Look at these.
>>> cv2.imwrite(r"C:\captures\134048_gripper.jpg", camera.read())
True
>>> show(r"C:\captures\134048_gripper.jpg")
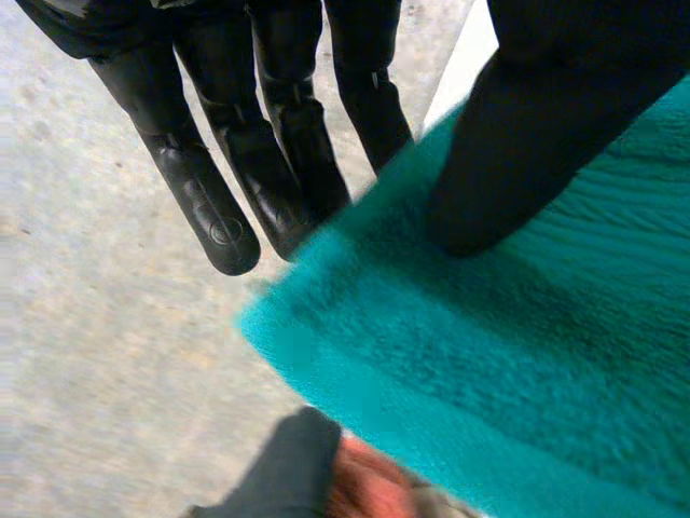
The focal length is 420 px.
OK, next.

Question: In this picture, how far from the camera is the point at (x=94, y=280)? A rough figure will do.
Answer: 486mm

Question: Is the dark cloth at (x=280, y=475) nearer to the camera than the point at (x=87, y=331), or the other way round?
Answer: the dark cloth at (x=280, y=475)

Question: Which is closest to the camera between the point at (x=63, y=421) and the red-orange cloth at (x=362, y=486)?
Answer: the red-orange cloth at (x=362, y=486)

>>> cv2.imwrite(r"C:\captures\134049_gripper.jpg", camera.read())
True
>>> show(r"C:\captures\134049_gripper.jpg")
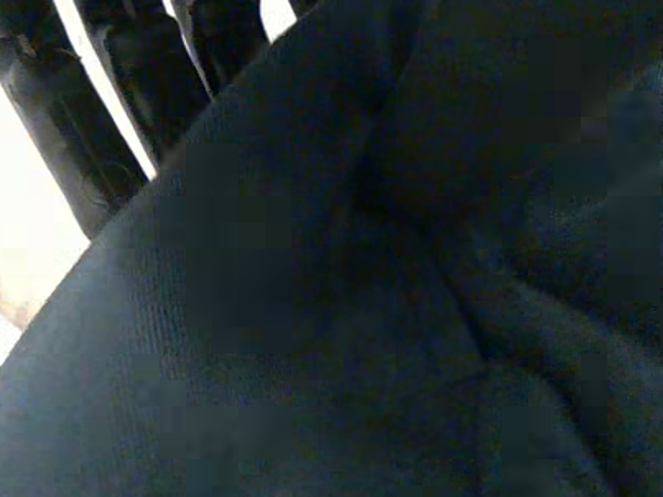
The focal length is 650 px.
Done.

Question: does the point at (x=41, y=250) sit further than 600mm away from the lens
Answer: no

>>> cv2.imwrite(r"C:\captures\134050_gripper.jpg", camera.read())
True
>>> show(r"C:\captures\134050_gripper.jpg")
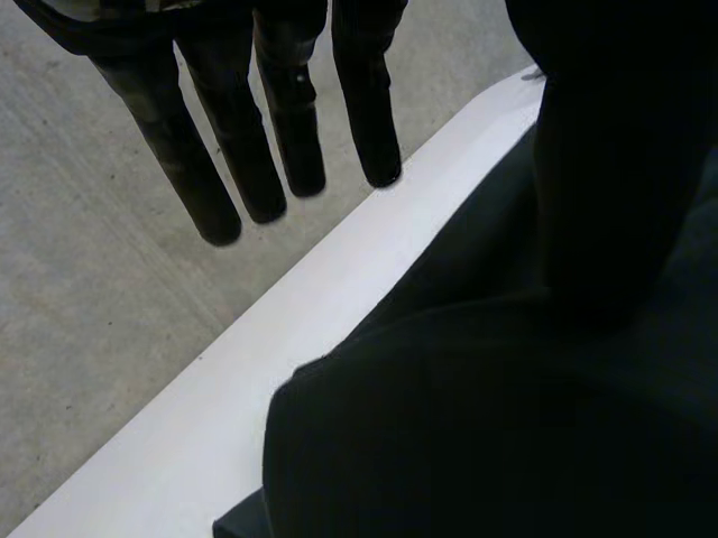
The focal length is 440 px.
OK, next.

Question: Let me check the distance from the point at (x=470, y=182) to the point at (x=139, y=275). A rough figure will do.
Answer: 352mm

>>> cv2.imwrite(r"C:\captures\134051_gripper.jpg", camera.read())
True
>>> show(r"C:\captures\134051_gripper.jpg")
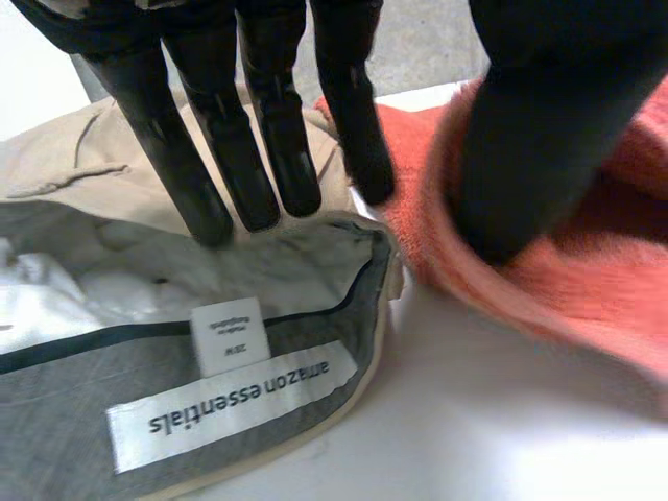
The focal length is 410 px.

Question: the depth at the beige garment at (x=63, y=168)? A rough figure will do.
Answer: 262mm

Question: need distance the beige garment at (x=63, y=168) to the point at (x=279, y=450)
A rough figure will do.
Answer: 245mm

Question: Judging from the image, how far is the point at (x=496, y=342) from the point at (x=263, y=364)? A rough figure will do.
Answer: 76mm

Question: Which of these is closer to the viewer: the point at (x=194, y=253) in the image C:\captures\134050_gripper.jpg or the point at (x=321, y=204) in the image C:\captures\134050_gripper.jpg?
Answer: the point at (x=194, y=253) in the image C:\captures\134050_gripper.jpg

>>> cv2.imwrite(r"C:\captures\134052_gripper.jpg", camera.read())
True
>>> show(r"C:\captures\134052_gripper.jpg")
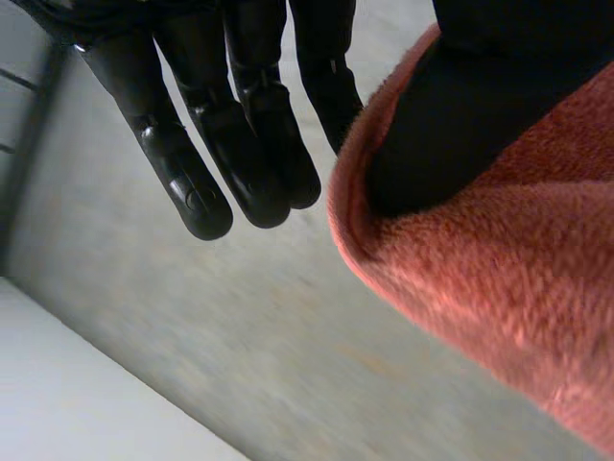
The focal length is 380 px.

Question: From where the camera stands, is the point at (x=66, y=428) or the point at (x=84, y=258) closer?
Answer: the point at (x=66, y=428)

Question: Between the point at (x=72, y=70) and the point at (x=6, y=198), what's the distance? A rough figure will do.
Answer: 380mm

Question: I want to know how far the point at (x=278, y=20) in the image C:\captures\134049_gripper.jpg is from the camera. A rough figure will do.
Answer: 519mm

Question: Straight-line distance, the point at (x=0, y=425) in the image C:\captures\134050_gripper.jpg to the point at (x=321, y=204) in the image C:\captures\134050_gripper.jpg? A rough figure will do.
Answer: 414mm

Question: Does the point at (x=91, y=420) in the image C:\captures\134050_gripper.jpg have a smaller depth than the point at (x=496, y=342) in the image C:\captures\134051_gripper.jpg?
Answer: no

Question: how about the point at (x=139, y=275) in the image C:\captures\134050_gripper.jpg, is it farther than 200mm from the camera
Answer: yes

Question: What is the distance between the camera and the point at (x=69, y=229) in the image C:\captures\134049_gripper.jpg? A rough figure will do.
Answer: 511mm

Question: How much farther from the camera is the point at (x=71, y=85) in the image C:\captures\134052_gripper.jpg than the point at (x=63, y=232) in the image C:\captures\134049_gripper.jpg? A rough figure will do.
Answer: 493mm

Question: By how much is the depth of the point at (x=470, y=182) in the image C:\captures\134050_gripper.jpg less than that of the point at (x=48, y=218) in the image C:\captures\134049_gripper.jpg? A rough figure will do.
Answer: 94mm

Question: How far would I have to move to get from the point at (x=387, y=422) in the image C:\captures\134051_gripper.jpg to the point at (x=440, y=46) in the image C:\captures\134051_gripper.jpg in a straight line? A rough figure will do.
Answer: 597mm

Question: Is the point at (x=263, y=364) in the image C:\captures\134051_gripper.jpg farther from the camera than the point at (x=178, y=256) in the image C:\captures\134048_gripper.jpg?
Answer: no

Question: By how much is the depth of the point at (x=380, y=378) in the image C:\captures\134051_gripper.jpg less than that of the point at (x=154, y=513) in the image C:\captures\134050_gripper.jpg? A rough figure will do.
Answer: 125mm

